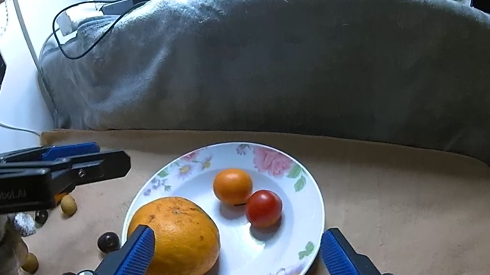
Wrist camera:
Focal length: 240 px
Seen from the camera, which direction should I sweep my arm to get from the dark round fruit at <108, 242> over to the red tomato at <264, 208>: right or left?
right
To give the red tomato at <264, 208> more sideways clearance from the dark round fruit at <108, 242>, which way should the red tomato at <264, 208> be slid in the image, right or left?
right
